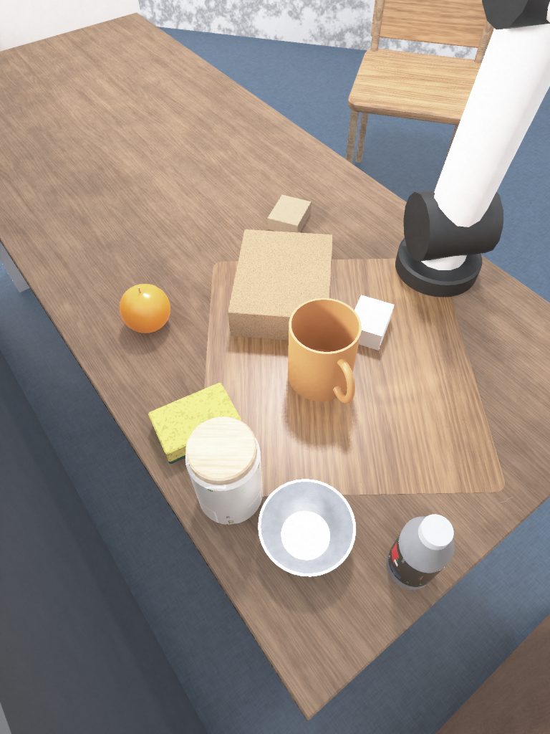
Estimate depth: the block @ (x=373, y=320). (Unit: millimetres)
It's roughly 751 mm from the lens.

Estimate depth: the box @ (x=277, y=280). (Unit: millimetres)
It's roughly 770 mm from the lens.

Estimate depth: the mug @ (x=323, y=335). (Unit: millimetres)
It's roughly 731 mm from the lens.

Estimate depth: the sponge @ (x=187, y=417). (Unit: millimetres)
It's roughly 661 mm from the lens.

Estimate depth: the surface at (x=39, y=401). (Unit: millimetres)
It's roughly 1580 mm from the lens.

